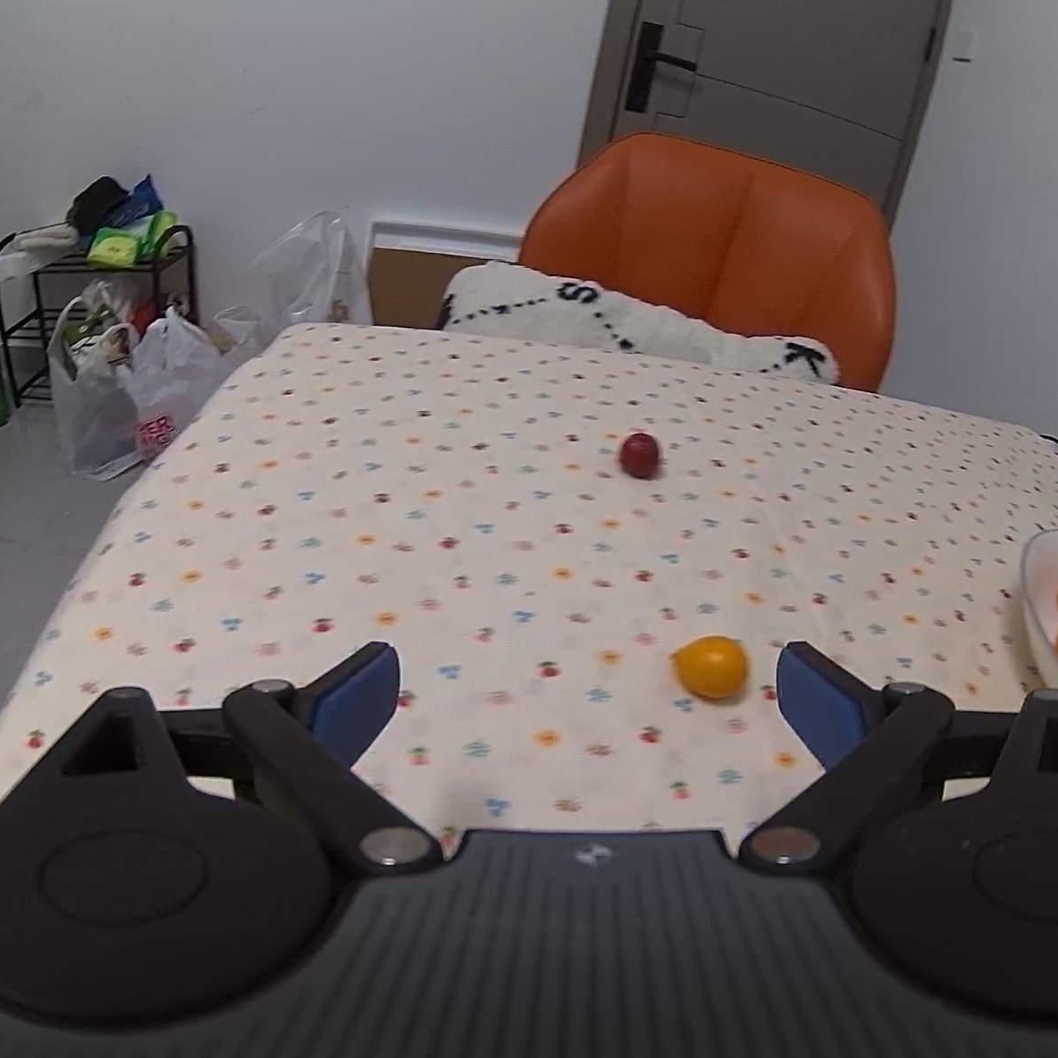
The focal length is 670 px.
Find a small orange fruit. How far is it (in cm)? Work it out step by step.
Pixel: (711, 667)
Edge pixels: (675, 675), (749, 663)
Span in the image = sqrt((749 - 675)^2 + (675 - 663)^2) = 75 px
Actual span ≈ 2.8 cm
Depth = focal length * actual span / span in the image = 670 * 2.8 / 75 = 25.0 cm
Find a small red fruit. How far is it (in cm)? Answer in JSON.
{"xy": [641, 454], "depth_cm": 35.9}
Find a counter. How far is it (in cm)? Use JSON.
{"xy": [438, 522], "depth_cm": 30.3}
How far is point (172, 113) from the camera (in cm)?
124.6
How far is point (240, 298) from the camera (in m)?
1.57
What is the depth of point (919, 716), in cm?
8.7
